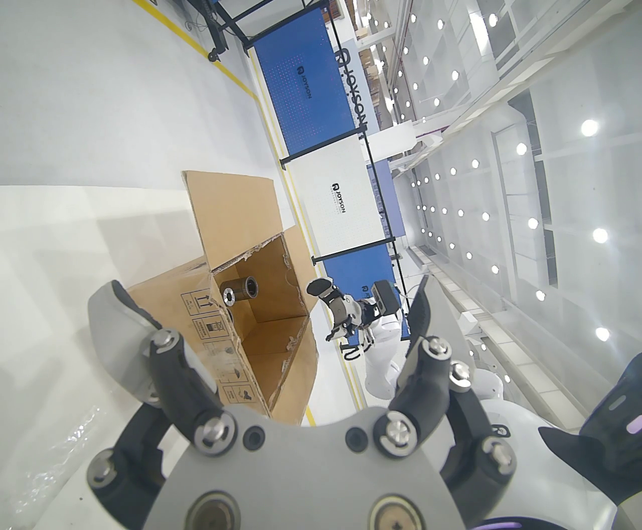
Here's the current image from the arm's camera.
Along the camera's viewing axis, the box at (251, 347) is 55 centimetres out.
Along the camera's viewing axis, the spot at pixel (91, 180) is 90 centimetres out.
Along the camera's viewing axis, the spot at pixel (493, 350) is 515 centimetres out.
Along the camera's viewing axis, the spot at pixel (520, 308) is 494 centimetres out.
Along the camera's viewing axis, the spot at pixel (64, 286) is 28 centimetres out.
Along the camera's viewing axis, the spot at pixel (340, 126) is 293 centimetres out.
